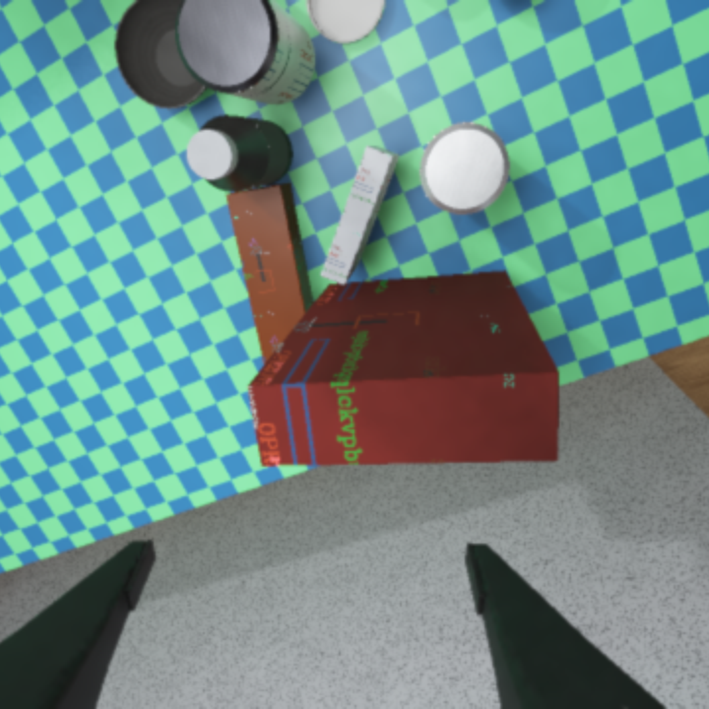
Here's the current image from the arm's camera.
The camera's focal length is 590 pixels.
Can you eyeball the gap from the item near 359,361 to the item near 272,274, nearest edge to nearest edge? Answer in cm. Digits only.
1.4
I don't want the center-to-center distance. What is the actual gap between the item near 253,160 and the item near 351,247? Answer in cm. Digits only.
6.3
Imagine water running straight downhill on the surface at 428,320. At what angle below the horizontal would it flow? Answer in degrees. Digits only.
90
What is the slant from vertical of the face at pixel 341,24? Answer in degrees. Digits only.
90
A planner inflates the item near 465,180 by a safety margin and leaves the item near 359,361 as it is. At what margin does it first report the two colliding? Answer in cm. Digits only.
6.3
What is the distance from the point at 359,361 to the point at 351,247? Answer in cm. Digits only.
14.3
